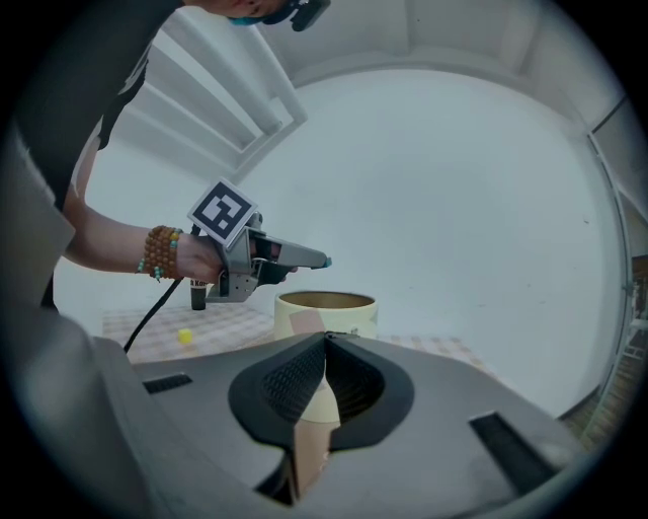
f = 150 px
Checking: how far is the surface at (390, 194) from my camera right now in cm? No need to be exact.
55
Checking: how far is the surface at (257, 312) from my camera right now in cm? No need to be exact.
66
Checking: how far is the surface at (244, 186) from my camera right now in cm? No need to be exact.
83
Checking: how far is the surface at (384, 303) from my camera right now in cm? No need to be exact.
52
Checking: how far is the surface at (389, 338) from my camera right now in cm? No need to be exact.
47
